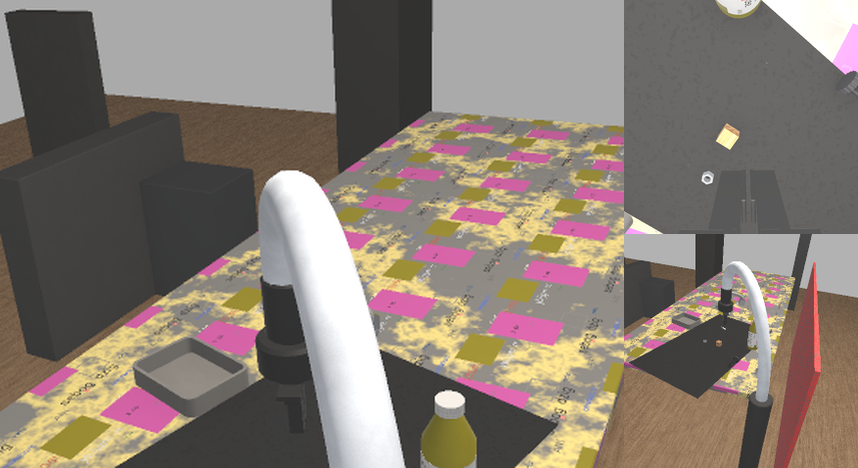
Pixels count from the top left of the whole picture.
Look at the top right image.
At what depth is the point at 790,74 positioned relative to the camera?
22.4 centimetres

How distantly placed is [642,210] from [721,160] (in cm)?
16.4

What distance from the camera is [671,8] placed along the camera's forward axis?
210 millimetres

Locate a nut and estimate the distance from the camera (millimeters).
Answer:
[707,180], 264 millimeters

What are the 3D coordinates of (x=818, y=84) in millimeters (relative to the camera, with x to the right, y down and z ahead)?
(100, -42, 226)

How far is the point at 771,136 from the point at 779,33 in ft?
0.435

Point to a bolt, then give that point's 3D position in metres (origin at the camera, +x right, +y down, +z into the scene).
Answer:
(851, 85), at (0.125, -0.036, 0.198)

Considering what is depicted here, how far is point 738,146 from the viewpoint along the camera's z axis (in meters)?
0.253

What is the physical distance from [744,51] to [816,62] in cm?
9.1

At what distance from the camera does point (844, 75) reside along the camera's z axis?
22.0 centimetres

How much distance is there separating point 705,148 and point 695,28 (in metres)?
0.157

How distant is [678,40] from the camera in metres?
0.218

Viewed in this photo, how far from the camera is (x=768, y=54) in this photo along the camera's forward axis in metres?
0.219

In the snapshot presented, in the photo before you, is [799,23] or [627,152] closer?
[799,23]

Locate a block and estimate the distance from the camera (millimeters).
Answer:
(728,136), 226 millimeters

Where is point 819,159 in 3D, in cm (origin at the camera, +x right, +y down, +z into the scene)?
(11.5, 6.2, 25.4)

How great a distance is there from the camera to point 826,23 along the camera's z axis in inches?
8.21

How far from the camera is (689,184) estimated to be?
10.71 inches
